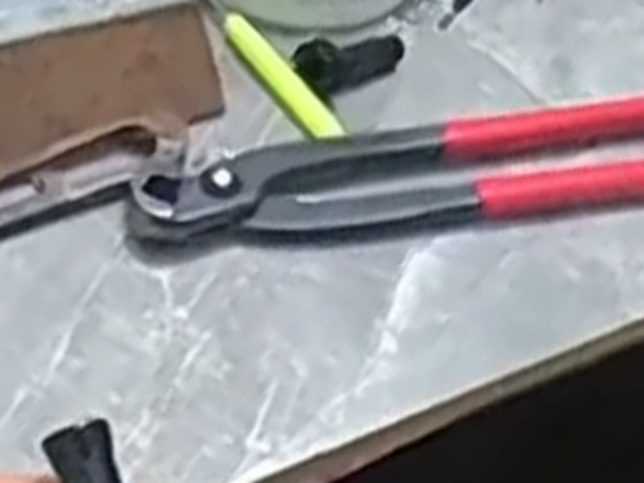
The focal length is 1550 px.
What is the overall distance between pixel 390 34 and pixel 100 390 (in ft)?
0.597

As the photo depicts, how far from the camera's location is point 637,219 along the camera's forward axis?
476mm

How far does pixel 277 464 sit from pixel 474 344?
0.233 feet

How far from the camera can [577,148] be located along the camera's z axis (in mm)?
489

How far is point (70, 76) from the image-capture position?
1.515 ft

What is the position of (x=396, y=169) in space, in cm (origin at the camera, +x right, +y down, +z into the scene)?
(2.2, -2.1, 46.6)

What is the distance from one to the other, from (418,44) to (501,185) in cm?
8.1

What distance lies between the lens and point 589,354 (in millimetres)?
447

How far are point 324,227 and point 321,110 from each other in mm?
49

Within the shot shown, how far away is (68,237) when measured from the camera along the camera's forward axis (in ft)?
1.437

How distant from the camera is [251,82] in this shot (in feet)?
1.634

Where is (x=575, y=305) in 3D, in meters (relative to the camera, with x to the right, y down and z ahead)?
(0.072, 0.018, 0.452)

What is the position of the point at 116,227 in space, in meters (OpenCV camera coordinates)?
(-0.059, -0.004, 0.442)

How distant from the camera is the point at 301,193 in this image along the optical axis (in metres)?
0.454

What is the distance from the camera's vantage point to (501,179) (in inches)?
18.50

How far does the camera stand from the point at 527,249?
46.0cm

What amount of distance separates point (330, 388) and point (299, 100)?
0.111 meters

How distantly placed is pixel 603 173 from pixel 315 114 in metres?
0.090
